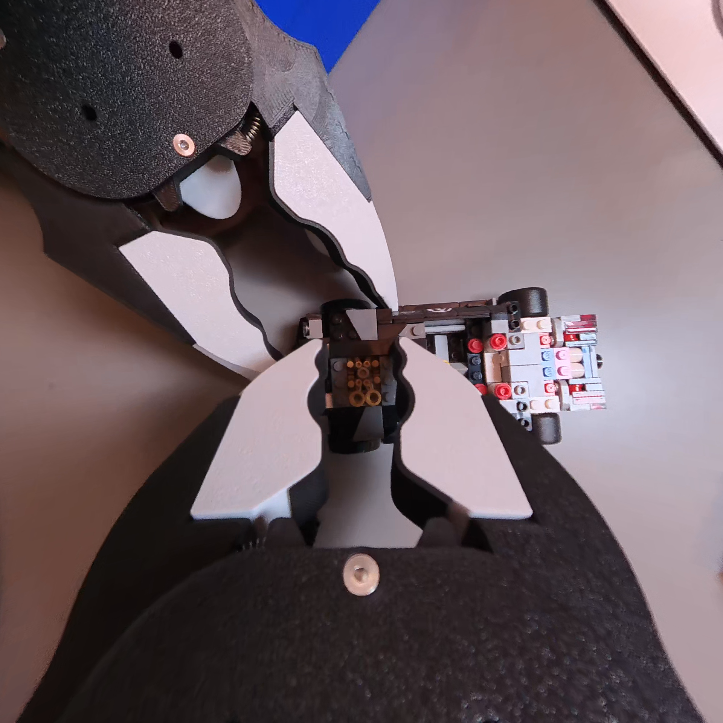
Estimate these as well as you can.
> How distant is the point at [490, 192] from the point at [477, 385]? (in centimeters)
11.8 cm
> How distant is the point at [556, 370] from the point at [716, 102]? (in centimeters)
19.3 cm
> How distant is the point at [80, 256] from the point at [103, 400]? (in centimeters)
11.8 cm
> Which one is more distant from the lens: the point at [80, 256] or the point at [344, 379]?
the point at [344, 379]
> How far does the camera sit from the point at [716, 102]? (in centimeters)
17.8 cm
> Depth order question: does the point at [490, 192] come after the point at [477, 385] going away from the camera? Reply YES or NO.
YES
